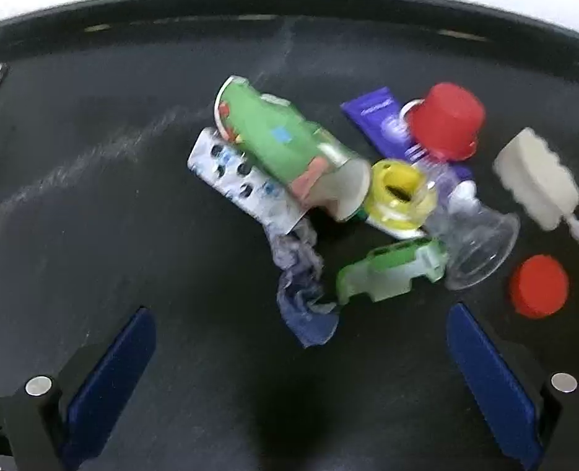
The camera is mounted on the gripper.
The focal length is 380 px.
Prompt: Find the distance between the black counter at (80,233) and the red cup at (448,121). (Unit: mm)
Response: 318

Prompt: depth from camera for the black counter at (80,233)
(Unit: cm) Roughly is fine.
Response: 29

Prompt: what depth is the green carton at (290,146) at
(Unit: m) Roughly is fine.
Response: 0.25

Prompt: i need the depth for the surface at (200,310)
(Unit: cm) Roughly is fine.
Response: 27

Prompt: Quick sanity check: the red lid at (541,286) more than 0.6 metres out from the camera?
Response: no

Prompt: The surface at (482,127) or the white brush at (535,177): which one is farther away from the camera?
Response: surface at (482,127)

